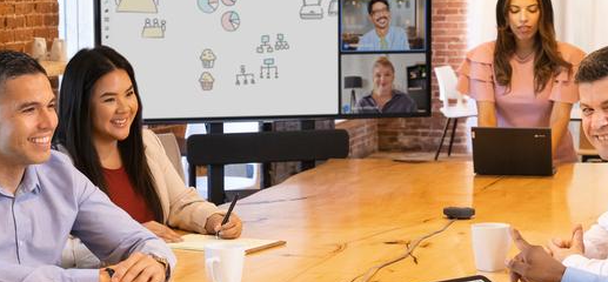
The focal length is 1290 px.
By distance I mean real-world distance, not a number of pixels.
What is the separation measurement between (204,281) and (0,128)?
60 centimetres

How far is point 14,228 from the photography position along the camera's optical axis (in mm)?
3047

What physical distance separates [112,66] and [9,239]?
0.88m

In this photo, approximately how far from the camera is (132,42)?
17.8 feet

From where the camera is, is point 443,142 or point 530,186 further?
point 443,142

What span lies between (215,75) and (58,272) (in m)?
2.80

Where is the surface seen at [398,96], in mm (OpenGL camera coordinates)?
(413, 194, -5713)

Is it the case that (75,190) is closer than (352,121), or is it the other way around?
(75,190)

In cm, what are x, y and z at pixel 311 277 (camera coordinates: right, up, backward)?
(2, -32, -300)

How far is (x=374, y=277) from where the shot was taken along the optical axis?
9.82 feet

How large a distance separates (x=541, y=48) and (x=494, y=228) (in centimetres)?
234

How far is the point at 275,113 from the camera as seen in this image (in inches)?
221

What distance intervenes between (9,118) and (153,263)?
1.63ft

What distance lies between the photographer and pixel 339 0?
5581 mm

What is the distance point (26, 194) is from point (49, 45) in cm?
399

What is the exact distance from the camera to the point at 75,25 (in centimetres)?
759

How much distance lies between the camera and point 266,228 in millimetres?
3734

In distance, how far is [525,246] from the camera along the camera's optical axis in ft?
8.66

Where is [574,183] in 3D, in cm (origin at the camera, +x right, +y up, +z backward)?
(98, -16, -471)

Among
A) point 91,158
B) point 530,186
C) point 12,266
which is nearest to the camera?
point 12,266

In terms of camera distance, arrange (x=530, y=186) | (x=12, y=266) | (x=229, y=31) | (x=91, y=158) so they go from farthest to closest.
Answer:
(x=229, y=31) → (x=530, y=186) → (x=91, y=158) → (x=12, y=266)

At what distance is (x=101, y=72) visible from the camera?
3758 millimetres
